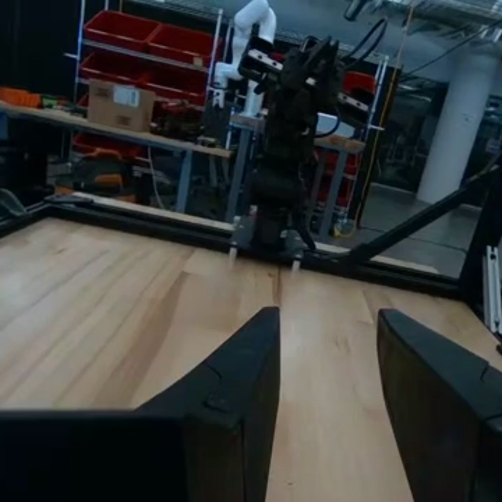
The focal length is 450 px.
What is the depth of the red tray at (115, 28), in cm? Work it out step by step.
True span ≈ 52.1 cm
Edges: (88, 22), (149, 37)
Span in pixels = sqrt((149 - 88)^2 + (37 - 22)^2) = 63 px
Distance = focal length * true span / span in pixels = 450 * 52.1 / 63 = 372.1 cm
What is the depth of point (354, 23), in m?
5.010
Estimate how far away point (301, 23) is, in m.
4.943
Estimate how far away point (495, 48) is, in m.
5.061
